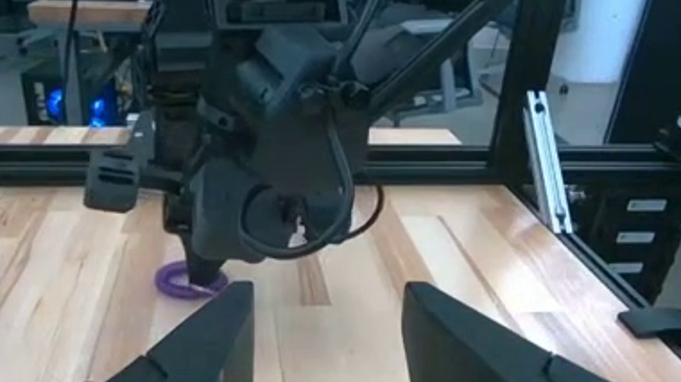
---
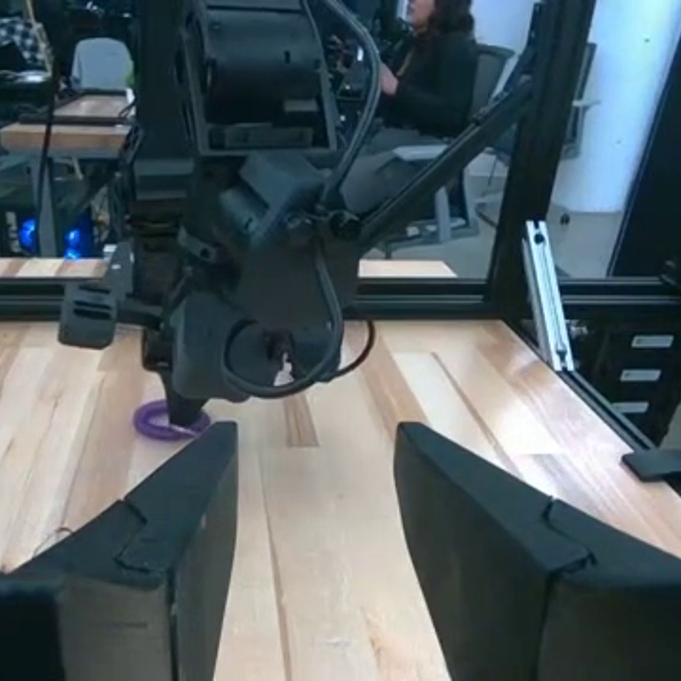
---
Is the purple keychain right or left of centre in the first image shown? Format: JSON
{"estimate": "left"}

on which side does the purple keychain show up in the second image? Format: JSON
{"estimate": "left"}

